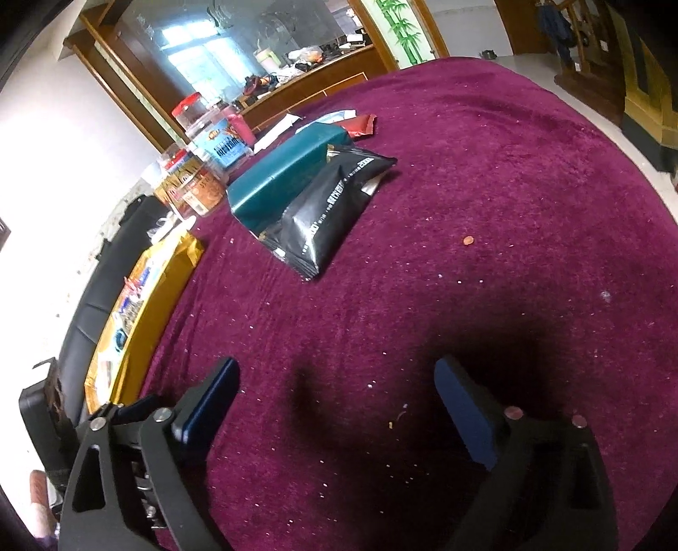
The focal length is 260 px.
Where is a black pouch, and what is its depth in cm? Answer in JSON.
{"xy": [312, 228], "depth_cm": 19.0}
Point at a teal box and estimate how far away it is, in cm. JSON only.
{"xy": [259, 196], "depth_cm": 23.9}
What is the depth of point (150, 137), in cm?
120.6
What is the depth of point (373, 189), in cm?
21.7
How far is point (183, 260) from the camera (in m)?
0.317
